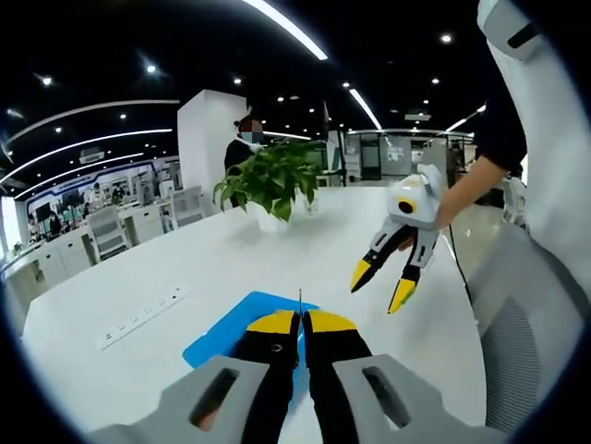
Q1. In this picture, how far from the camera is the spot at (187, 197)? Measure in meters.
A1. about 2.32 meters

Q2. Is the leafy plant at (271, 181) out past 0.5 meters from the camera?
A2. yes

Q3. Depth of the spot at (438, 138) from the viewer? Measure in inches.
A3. about 169 inches

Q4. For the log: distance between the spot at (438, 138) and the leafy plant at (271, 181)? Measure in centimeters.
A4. about 606 centimeters

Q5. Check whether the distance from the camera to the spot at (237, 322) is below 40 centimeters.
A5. yes

